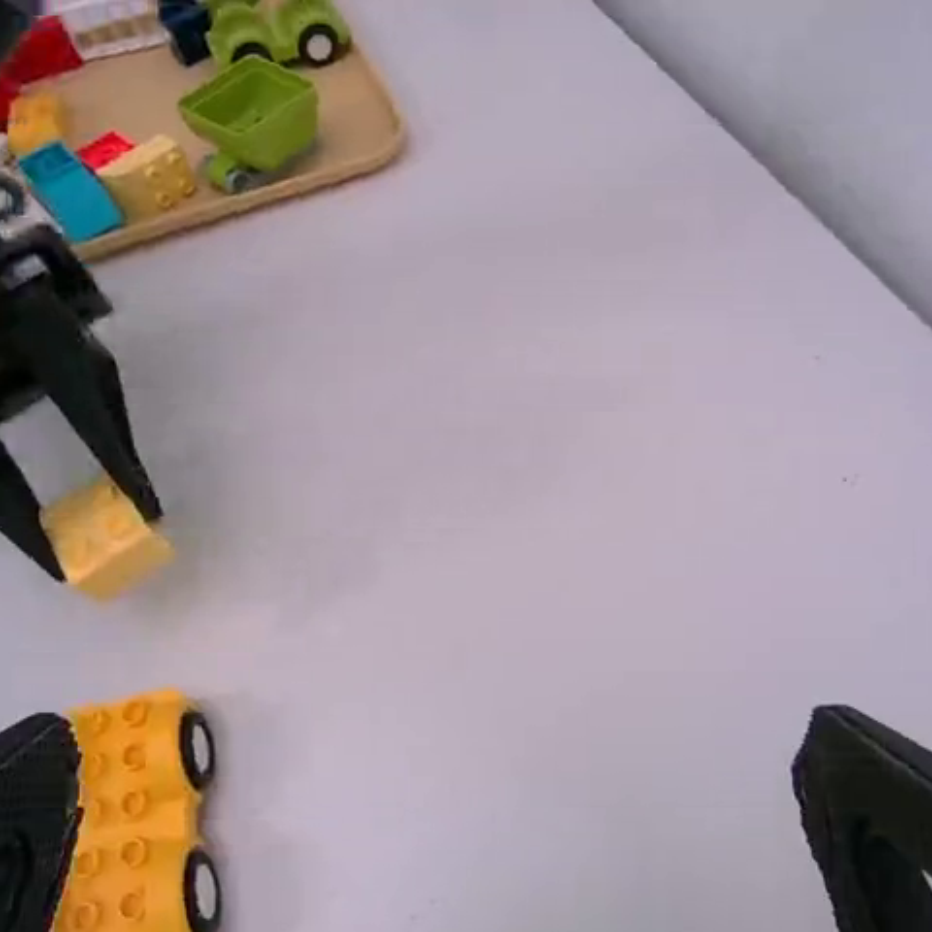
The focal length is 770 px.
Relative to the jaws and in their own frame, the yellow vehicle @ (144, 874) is 10 cm left, 15 cm down and 9 cm forward.
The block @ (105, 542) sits 21 cm from the gripper's fingertips.
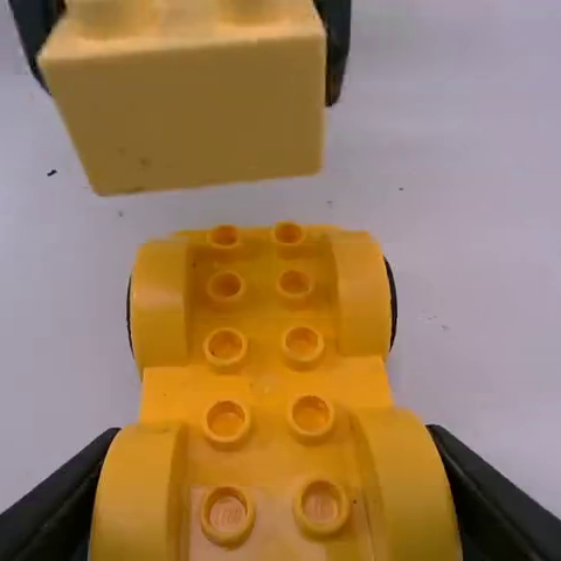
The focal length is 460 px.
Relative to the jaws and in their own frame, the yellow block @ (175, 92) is 1 cm left, 7 cm up and 1 cm back.
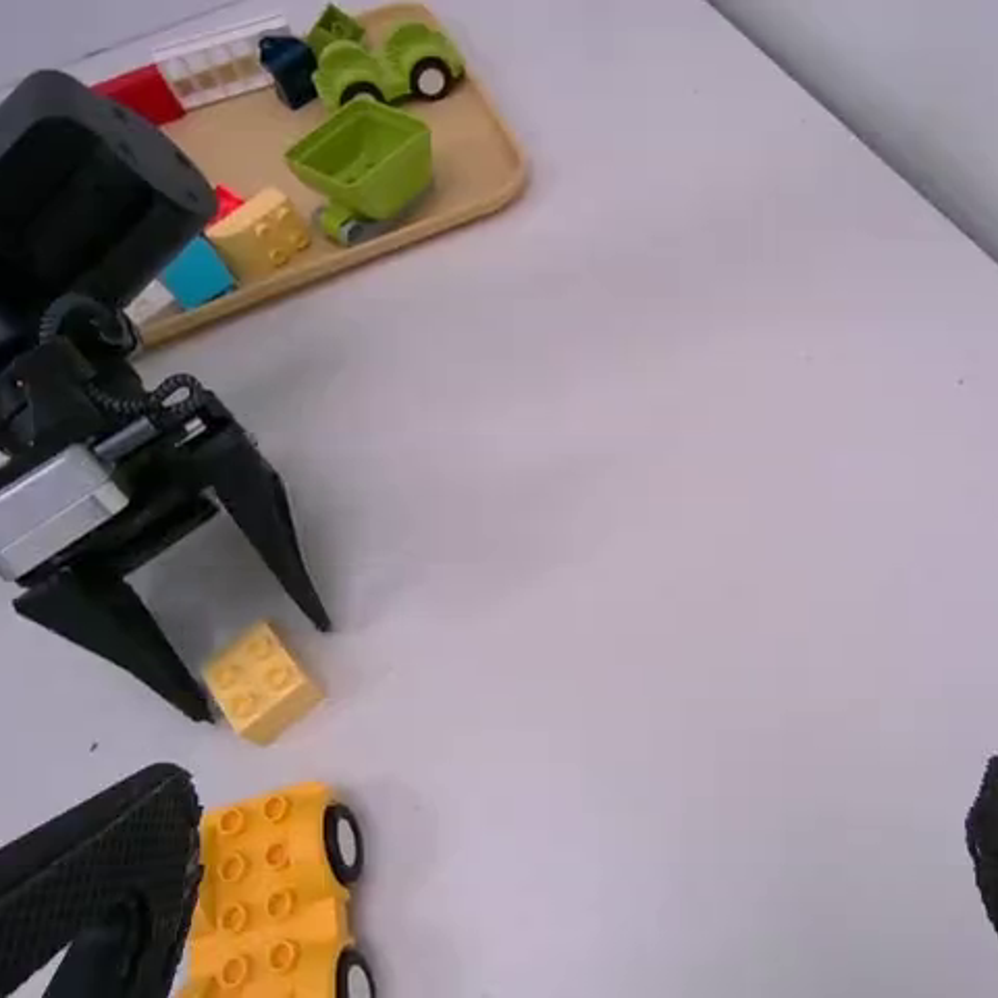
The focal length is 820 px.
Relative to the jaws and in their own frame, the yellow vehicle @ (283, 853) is 10 cm left, 15 cm down and 13 cm forward.
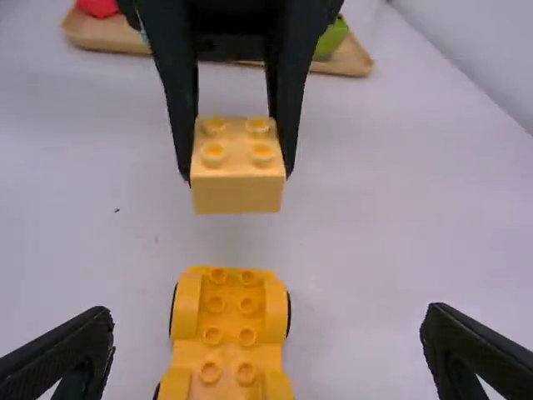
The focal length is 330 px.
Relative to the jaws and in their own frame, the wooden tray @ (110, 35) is 19 cm left, 9 cm up and 36 cm forward.
